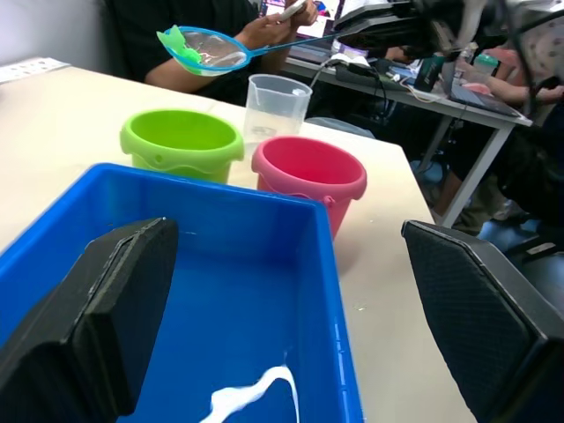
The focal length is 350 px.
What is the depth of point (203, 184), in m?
0.30
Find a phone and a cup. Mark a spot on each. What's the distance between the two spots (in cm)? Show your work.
Phone: at (288, 12), depth ≈ 76.5 cm
Cup: at (277, 99), depth ≈ 50.7 cm
Difference in the image plane ≈ 27.7 cm
Depth difference = 76.5 − 50.7 = 25.8 cm
Straight-line distance = √(difference in the image plane² + depth difference²) = √(27.7² + 25.8²) = 37.9 cm
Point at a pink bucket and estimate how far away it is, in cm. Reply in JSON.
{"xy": [296, 166], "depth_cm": 40.8}
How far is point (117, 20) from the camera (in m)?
0.90
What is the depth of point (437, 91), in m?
1.21
